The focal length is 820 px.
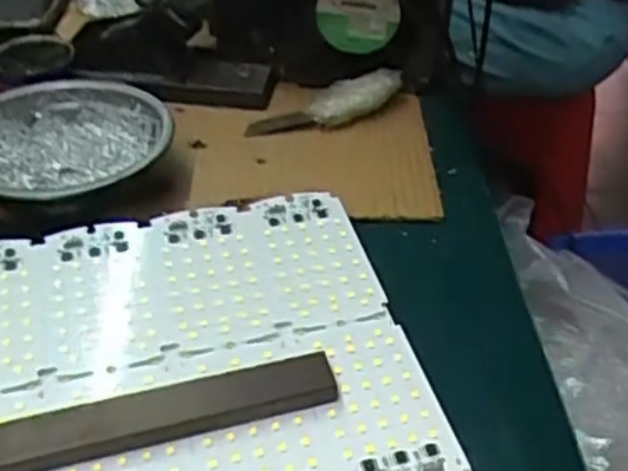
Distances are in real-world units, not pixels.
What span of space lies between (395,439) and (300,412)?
0.039 meters

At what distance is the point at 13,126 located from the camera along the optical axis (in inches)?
20.02

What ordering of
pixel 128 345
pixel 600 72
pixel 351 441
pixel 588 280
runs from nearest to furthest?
pixel 351 441 < pixel 128 345 < pixel 588 280 < pixel 600 72

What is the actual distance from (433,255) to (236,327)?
0.485 ft

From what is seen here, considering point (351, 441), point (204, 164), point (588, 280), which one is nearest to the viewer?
point (351, 441)

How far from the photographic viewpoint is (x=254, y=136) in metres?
0.558

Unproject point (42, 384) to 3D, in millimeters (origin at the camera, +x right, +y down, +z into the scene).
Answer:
(-110, 60, 335)

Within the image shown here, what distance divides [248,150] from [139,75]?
0.112 metres

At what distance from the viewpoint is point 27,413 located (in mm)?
320

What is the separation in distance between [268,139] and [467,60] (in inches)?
23.96

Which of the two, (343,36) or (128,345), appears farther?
(343,36)

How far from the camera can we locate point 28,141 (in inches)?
20.14

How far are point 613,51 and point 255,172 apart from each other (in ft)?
3.301

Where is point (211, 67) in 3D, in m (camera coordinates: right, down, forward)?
(-0.078, -0.128, 0.623)

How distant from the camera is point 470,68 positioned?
3.517ft

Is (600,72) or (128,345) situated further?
(600,72)

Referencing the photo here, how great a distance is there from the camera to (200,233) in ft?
1.321

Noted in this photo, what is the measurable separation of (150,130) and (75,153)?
50 millimetres

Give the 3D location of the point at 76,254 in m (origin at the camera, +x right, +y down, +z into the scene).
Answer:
(-0.111, 0.009, 0.388)

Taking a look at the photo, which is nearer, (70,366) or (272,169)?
(70,366)

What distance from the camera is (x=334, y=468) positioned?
1.009 feet

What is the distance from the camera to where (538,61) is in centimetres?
118.0

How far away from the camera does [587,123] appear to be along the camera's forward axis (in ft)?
4.869
